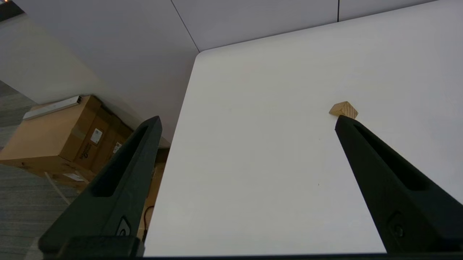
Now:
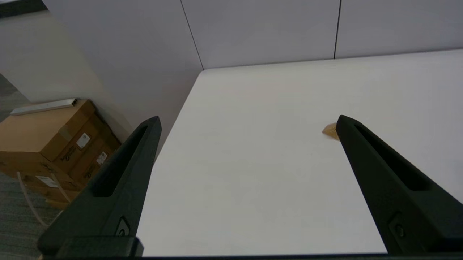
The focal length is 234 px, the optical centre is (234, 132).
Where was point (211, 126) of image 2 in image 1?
[215, 118]
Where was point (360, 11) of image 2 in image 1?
out of view
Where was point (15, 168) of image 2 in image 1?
[42, 169]
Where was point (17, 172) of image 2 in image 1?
[45, 172]
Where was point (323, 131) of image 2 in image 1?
[330, 112]
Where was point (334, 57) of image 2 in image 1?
[337, 19]
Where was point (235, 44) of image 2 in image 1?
[227, 21]
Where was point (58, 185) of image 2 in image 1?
[83, 178]
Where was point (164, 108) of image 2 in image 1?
[167, 94]
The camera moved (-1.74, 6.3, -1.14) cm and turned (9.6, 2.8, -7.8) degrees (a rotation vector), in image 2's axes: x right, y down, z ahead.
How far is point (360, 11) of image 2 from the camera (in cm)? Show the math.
Same point in image 1: out of view, so can't triangulate
Depth ~ 54.9 cm
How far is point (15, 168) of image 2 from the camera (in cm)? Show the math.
Same point in image 1: (42, 169)
Lens distortion: small
Corrected for the turn = (42, 169) rotated by (-9.6, -2.8, 7.8) degrees = (9, 183)
Parallax in y = 183 - 168 = 15 px
Pixels from centre = 183 - 132 = 51 px
Depth = (focal length * move down - pixels from centre * move ahead) / parallax = (234 * 6.3 - 51 * (-1.14)) / 15 = (1474.2 - (-58.14)) / 15 = 1532.34 / 15 = 102.2 cm
